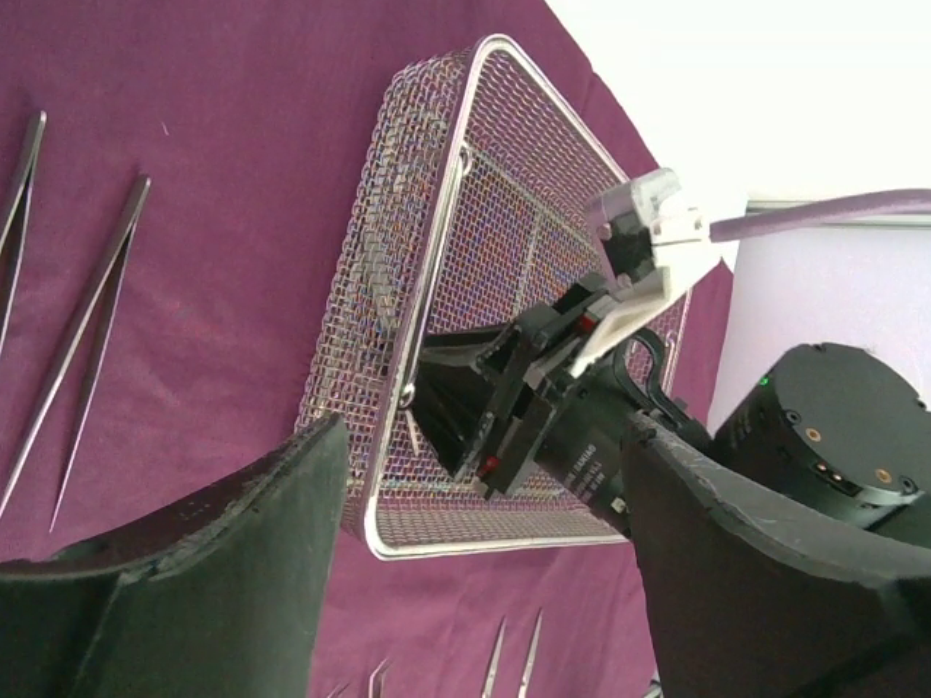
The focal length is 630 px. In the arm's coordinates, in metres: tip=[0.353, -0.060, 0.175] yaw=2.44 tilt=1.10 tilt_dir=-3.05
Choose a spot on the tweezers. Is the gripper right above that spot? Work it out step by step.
Tweezers: pixel (12, 223)
Where the gripper would land: (146, 351)
Gap right in the picture ~ -0.039 m
Gap up in the picture ~ 0.049 m
Picture right, in the arm's axes = (cos(yaw), sin(yaw)) = (cos(2.44), sin(2.44)) = (-0.764, 0.645)
Picture up, in the arm's axes = (-sin(yaw), cos(yaw)) = (-0.645, -0.764)
Move = gap right * picture right + gap up * picture up = -0.039 * (-0.764, 0.645) + 0.049 * (-0.645, -0.764) = (-0.002, -0.063) m
Target = tip + move = (0.353, -0.060) + (-0.002, -0.063) = (0.351, -0.123) m
Length of the move = sqrt((-0.002)**2 + (-0.063)**2) = 0.063 m
Lined up (within 0.02 m)? 0.063 >= 0.02, so no
